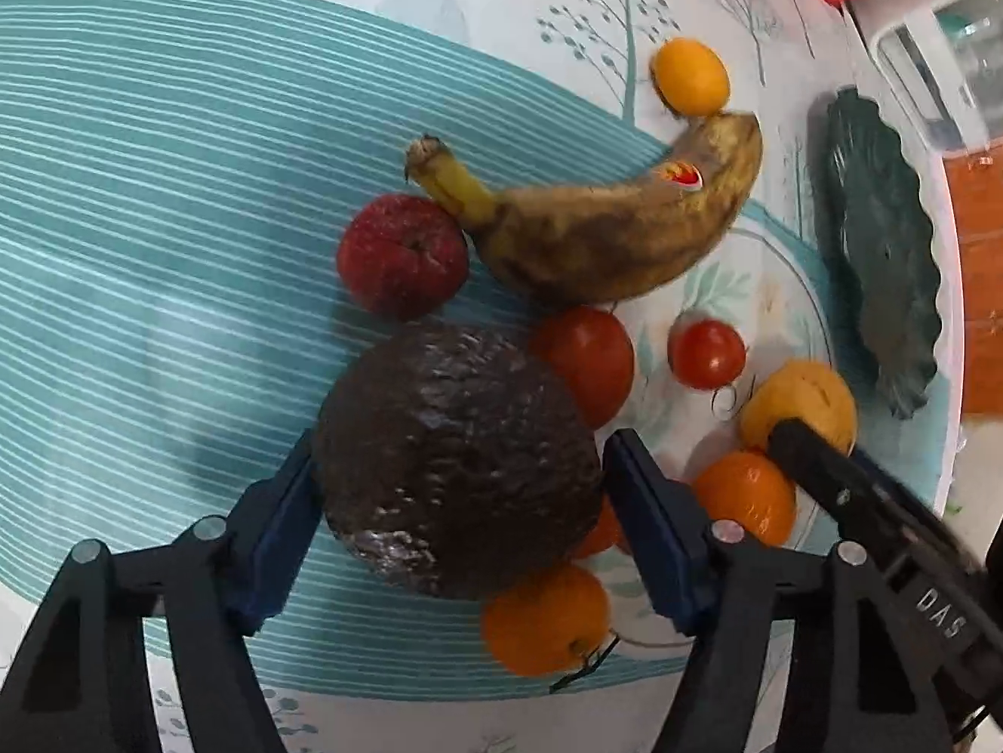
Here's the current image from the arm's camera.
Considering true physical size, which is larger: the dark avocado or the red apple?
dark avocado
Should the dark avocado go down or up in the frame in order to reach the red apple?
up
